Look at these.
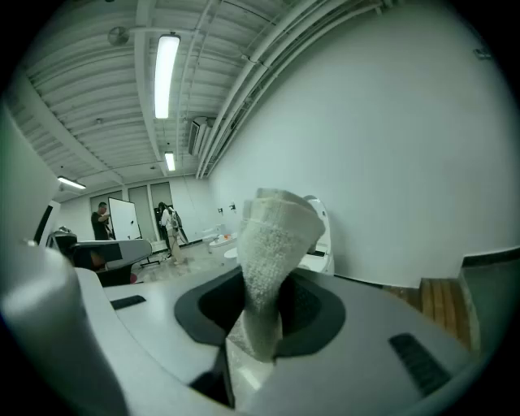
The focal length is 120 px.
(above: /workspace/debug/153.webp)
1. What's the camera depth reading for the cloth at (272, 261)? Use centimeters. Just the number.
8.0
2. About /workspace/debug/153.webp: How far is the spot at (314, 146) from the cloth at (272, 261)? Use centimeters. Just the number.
130.1
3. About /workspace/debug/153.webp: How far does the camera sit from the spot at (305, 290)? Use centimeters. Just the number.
6.3
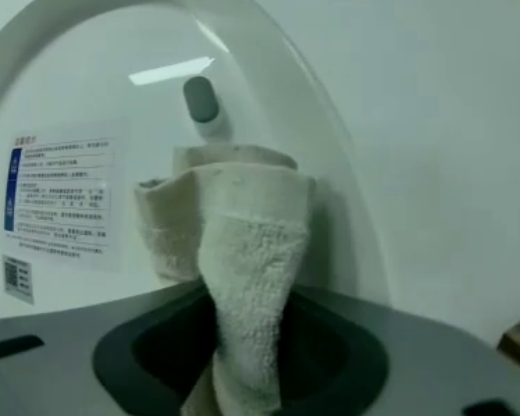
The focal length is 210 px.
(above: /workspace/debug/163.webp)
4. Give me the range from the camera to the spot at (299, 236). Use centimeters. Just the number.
8.1
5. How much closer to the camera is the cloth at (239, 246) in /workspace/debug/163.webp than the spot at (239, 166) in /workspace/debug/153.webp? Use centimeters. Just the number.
234.0
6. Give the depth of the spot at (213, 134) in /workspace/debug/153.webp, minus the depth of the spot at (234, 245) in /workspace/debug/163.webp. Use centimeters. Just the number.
203.3
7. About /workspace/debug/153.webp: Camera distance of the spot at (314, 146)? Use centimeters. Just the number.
109.9
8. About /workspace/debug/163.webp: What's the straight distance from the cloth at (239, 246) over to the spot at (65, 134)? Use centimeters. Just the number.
16.5
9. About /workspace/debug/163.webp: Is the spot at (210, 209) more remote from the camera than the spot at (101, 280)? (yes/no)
no
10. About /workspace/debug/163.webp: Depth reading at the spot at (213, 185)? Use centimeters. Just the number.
8.6
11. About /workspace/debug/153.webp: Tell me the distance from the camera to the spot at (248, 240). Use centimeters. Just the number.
8.6
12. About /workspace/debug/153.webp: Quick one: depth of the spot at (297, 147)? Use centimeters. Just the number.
126.4
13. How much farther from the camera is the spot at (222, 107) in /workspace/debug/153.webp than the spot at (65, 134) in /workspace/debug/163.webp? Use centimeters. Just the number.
136.9
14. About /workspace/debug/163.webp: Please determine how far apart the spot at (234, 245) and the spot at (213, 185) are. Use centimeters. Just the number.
2.6
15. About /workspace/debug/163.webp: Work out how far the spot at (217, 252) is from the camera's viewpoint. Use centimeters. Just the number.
8.3
